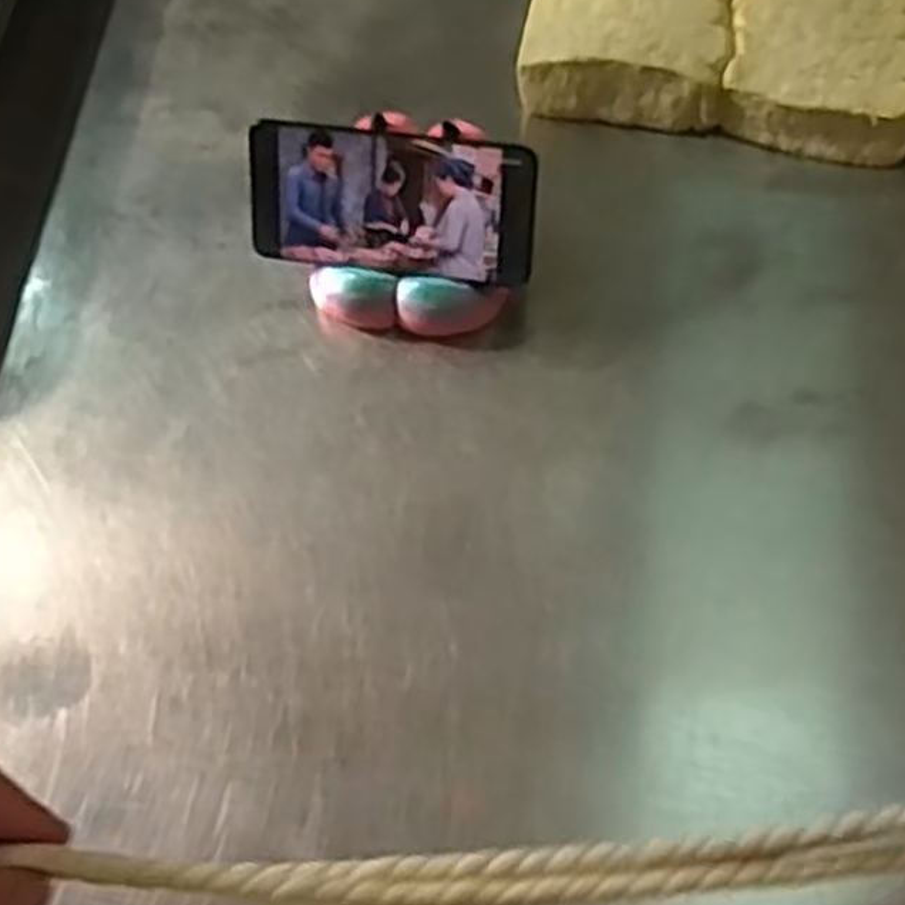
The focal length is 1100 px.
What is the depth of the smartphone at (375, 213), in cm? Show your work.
Edge pixels: (250, 182), (535, 213)
Physical size parallel to the image plane ≈ 15.7 cm
Size in the image = √((535 − 250)² + (213 − 182)²) = 287 px
Distance from the camera = focal length × physical size ÷ size in the image = 1100 × 15.7 ÷ 287 = 60.2 cm
